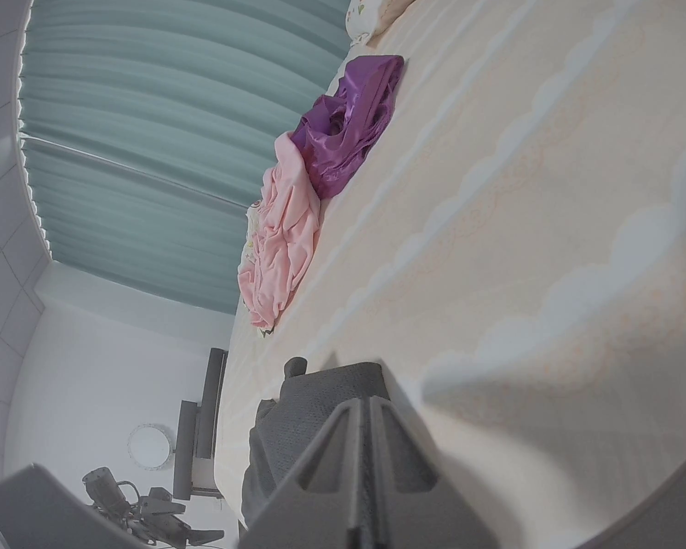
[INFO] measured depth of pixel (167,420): 75 inches
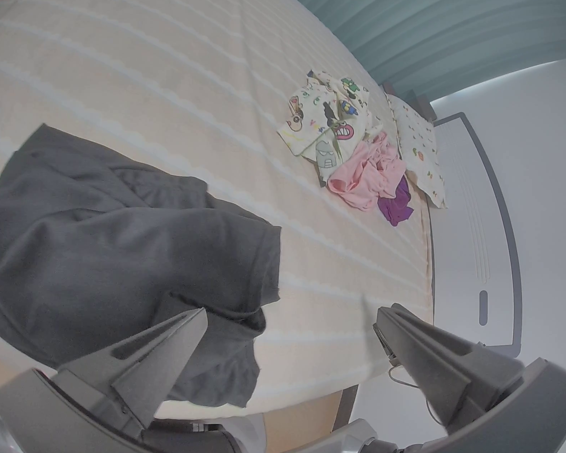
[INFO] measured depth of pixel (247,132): 10 inches
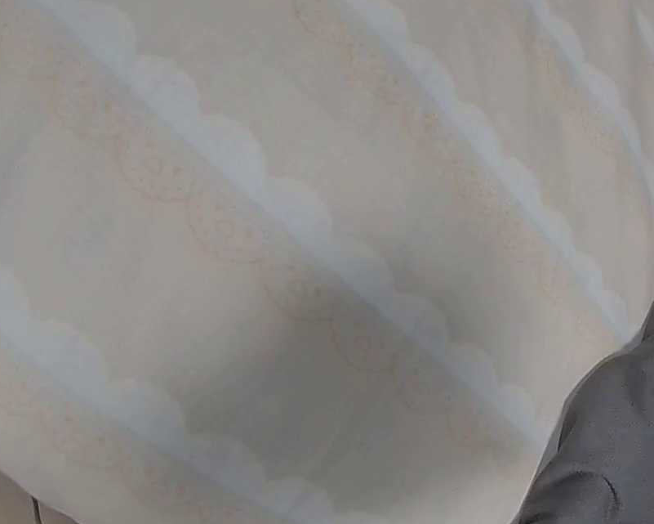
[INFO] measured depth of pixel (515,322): 6 inches
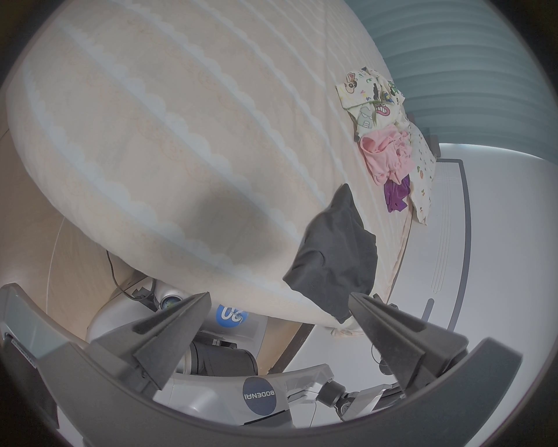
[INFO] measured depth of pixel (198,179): 5 inches
